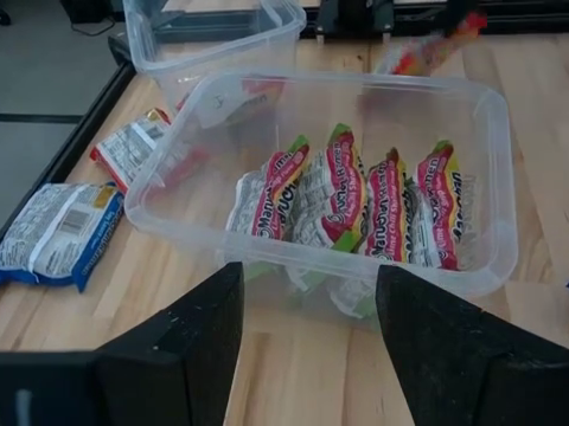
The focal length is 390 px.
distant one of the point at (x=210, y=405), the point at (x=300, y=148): point at (x=300, y=148)
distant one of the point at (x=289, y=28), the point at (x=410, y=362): point at (x=289, y=28)
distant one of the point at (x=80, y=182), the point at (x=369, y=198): point at (x=80, y=182)
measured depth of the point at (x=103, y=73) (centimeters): 242.0
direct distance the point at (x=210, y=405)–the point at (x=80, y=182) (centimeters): 50.2
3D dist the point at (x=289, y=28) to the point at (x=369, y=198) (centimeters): 21.1
